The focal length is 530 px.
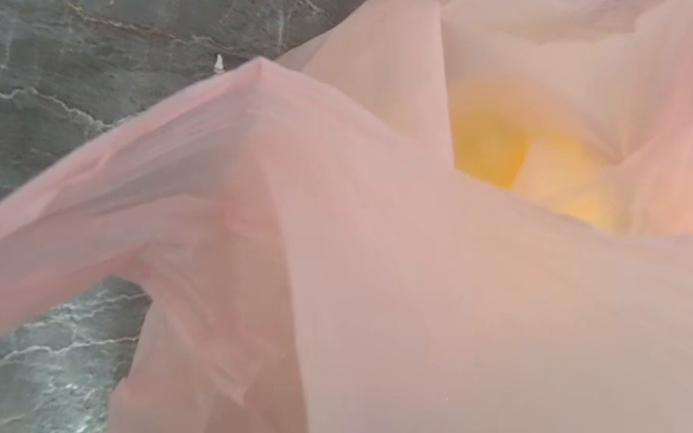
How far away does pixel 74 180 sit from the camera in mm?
133

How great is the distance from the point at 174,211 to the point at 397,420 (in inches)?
2.99

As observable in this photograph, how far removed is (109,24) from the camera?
131 millimetres

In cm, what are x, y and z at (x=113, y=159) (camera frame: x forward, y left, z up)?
(13.4, 5.6, 1.4)

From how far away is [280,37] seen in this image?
0.14m

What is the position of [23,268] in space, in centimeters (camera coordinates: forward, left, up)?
(13.6, 7.5, -1.0)

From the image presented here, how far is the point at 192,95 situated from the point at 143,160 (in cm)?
1.9

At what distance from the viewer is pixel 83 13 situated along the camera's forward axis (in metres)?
0.13

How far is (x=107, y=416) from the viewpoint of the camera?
0.15 m

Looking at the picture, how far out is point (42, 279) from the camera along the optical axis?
138mm

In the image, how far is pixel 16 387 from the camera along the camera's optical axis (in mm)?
143

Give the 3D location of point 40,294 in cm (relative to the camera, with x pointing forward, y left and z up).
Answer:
(14.0, 7.2, -1.6)

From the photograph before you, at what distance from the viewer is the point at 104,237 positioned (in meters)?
0.14

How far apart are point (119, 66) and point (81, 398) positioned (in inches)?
3.04

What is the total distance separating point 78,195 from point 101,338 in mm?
35

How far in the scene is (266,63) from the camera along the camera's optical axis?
135 mm
